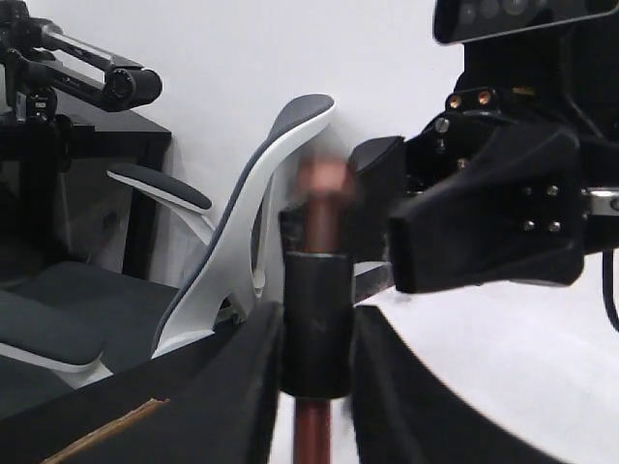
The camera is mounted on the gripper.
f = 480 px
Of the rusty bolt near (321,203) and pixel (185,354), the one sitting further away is pixel (185,354).
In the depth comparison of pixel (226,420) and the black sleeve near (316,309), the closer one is pixel (226,420).
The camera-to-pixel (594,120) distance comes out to 0.169 m.
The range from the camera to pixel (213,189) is 1.177 m.
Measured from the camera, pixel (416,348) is 0.590 m away.
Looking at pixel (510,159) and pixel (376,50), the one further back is pixel (376,50).
